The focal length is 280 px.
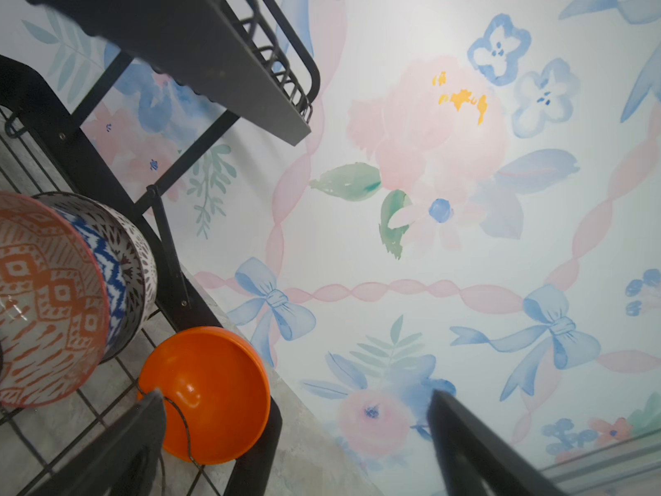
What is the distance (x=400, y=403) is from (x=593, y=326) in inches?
11.43

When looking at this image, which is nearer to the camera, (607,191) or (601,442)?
(607,191)

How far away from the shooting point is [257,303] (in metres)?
0.411

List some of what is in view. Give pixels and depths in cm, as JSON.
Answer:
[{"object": "white-black patterned bowl", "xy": [124, 257], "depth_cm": 16.3}, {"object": "plain orange bowl", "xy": [210, 395], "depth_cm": 23.8}, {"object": "orange-white patterned bowl", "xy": [8, 296], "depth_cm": 16.7}]

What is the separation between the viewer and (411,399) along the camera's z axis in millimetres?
476

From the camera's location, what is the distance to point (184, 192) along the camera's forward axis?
0.355 meters

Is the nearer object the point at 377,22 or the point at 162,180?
the point at 162,180

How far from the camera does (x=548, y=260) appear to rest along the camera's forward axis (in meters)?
0.406

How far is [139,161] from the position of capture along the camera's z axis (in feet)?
1.112

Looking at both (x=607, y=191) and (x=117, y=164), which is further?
(x=607, y=191)

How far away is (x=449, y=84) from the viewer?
33.5 centimetres

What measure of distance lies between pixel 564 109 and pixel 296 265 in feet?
1.184

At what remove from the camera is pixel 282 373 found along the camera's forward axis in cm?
45.2

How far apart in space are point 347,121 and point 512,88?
0.186 metres

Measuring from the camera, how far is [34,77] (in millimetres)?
230

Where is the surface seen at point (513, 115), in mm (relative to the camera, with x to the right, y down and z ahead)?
(208, -144, 349)

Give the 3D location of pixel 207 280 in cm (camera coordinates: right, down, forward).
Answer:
(-18.5, 4.5, 39.3)

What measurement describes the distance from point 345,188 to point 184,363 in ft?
0.853
